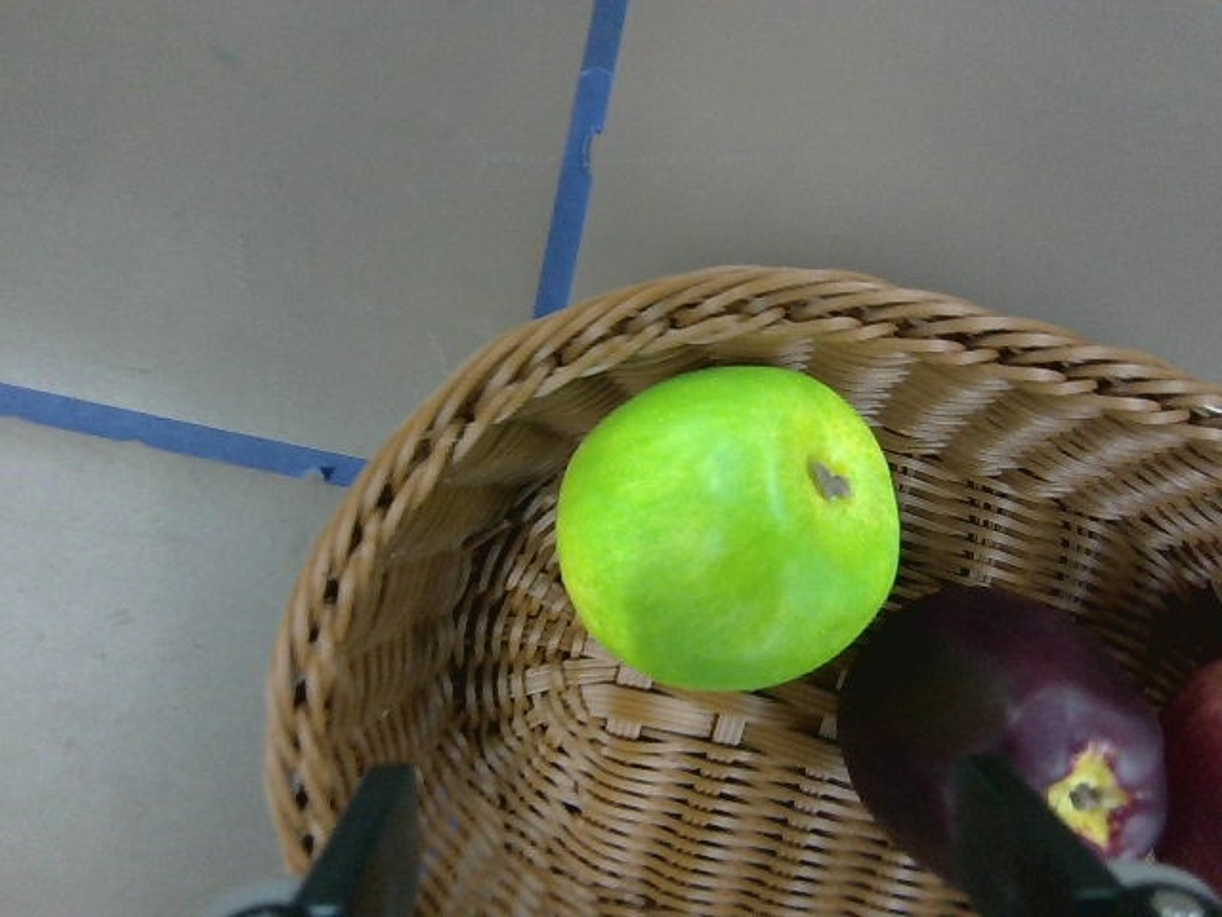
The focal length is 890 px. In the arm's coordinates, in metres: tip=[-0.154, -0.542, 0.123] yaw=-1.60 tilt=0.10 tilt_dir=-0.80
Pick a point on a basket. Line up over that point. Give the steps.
Basket: pixel (587, 788)
Where the gripper would land: (648, 686)
Gap right in the picture ≈ -0.015 m
Gap up in the picture ≈ -0.049 m
Picture right, in the arm's axes = (cos(yaw), sin(yaw)) = (cos(-1.60), sin(-1.60)) = (-0.029, -1.000)
Picture up, in the arm's axes = (-sin(yaw), cos(yaw)) = (1.000, -0.029)
Move = gap right × picture right + gap up × picture up = -0.015 × (-0.029, -1.000) + (-0.049) × (1.000, -0.029) = (-0.049, 0.016) m
Goal = tip + move = (-0.154, -0.542) + (-0.049, 0.016) = (-0.203, -0.526) m
Length of the move = √((-0.049)² + 0.016²) = 0.052 m
Lined up before moving (within 0.02 m)? 0.052 ≥ 0.02, so no
